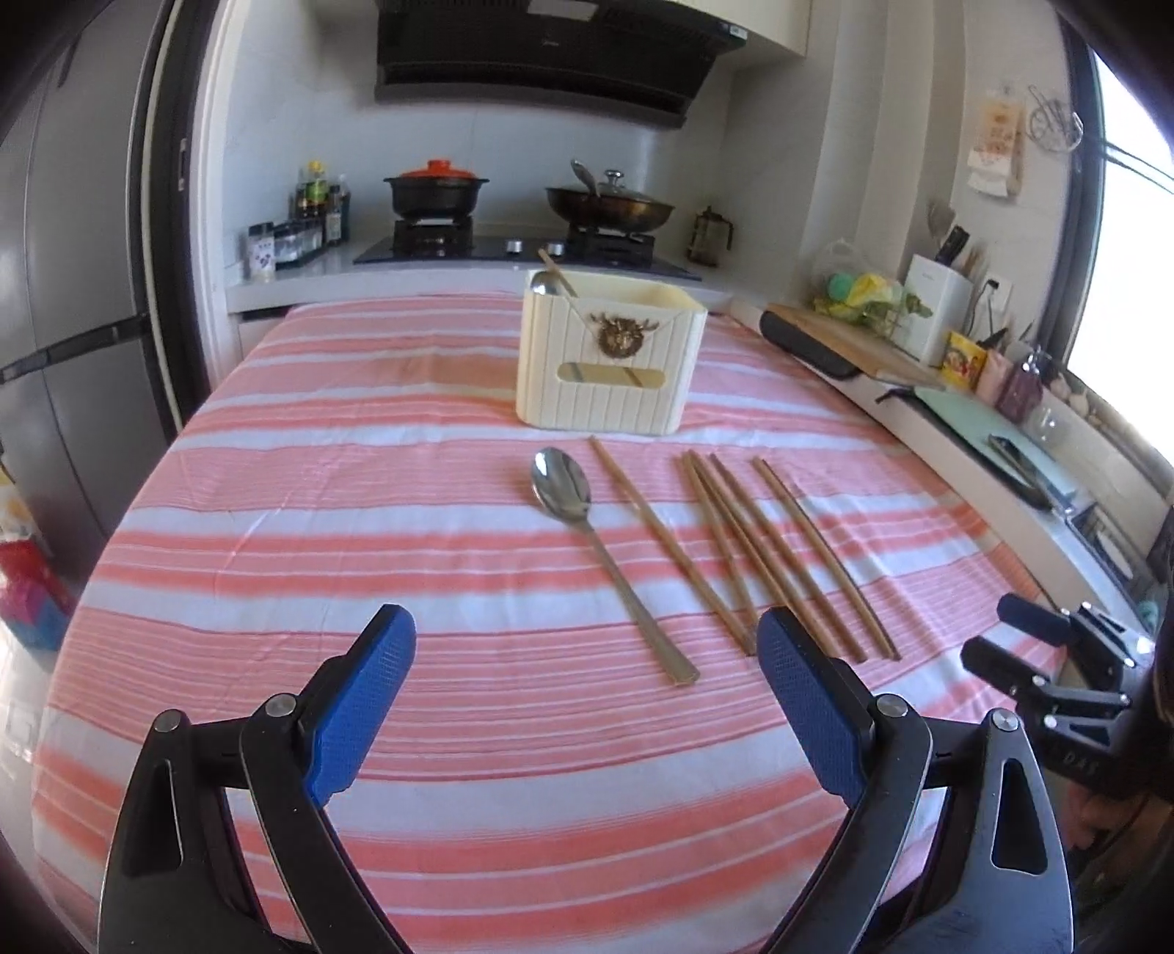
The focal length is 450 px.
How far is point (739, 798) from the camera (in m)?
0.166
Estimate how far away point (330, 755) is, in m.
0.062
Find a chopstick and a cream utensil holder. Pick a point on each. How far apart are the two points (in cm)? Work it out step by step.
Chopstick: at (776, 485), depth ≈ 38.7 cm
Cream utensil holder: at (569, 379), depth ≈ 38.7 cm
Offset in the image plane ≈ 21.0 cm
Depth offset = 38.7 - 38.7 = 0.0 cm
Distance = sqrt(offset in the image plane^2 + depth offset^2) = sqrt(21.0^2 + 0.0^2) = 21.0 cm
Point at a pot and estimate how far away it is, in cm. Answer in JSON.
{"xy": [438, 190], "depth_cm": 79.8}
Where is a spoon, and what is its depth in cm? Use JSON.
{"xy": [560, 481], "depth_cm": 32.5}
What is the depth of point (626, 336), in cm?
36.3
